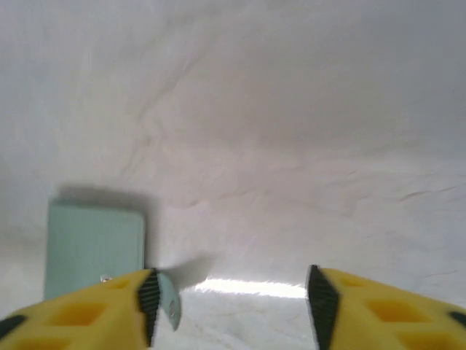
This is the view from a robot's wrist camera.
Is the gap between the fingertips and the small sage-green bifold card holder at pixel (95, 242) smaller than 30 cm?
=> Yes.
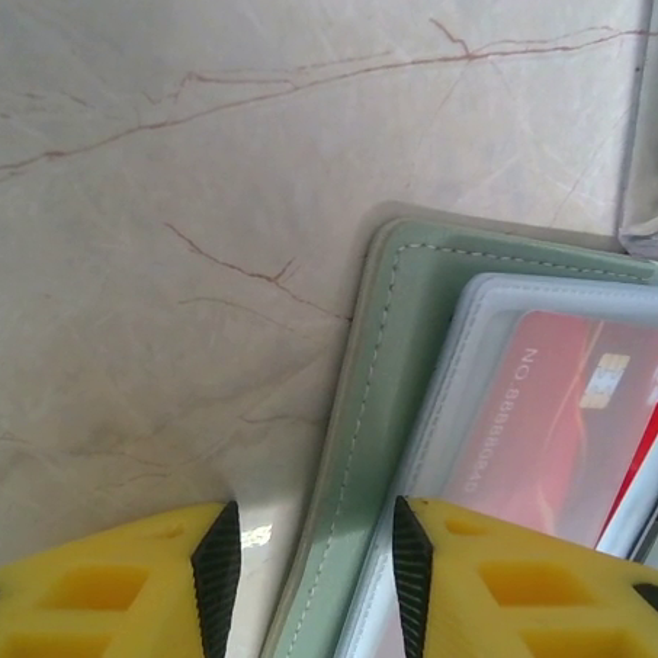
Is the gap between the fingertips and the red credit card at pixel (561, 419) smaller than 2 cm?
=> No.
